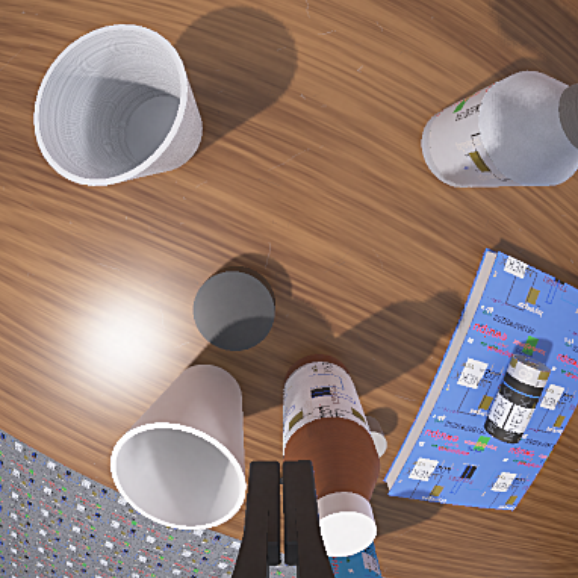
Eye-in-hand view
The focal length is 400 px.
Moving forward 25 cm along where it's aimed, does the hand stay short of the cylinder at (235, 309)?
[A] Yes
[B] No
B
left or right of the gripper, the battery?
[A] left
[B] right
B
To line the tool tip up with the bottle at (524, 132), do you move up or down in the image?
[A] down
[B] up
B
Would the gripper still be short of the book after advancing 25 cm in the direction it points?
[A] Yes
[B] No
B
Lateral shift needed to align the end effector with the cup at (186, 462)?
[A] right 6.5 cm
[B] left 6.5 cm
B
